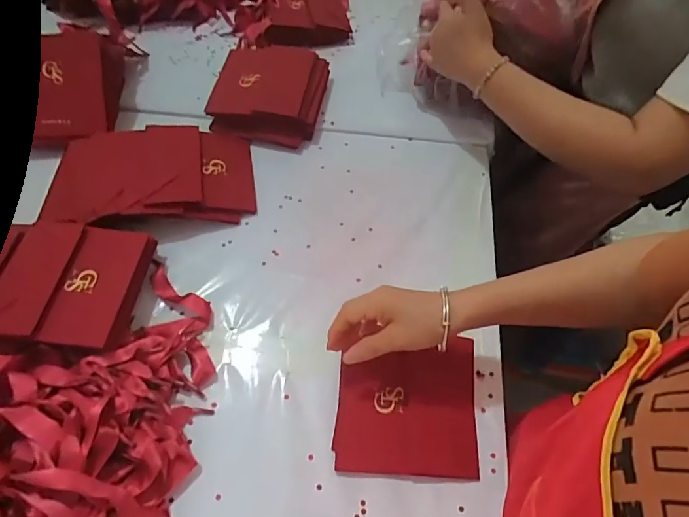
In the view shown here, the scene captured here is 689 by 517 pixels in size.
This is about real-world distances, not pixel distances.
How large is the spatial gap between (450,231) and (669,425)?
0.43 meters

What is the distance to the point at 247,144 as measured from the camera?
2.143 ft

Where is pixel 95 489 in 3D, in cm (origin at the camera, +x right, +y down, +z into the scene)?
(-20.6, 19.0, 36.7)

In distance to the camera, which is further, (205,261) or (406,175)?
(406,175)

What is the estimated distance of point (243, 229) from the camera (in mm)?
581

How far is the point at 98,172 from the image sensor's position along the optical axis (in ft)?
1.86

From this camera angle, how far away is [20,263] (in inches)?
19.57

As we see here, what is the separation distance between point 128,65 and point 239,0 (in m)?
0.24

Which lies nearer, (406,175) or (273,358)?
(273,358)

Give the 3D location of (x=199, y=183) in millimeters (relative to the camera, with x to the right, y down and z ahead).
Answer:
(-184, -95, 567)

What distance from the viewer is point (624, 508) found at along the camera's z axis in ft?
0.59

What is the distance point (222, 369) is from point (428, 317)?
239 mm

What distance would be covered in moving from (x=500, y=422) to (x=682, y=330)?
0.28 meters

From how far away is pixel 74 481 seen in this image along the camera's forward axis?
1.198 feet

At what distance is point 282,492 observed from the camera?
1.391 ft

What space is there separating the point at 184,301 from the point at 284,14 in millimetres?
530

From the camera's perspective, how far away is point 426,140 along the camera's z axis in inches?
26.49

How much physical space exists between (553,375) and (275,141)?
1068mm

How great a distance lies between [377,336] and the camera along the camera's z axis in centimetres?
40.3

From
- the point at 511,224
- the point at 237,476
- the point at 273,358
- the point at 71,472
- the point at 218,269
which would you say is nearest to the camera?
the point at 71,472

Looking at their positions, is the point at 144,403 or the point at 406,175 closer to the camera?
the point at 144,403

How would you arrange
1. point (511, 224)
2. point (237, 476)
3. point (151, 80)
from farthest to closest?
1. point (511, 224)
2. point (151, 80)
3. point (237, 476)

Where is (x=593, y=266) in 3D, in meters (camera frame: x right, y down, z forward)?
(0.205, 0.007, 0.365)
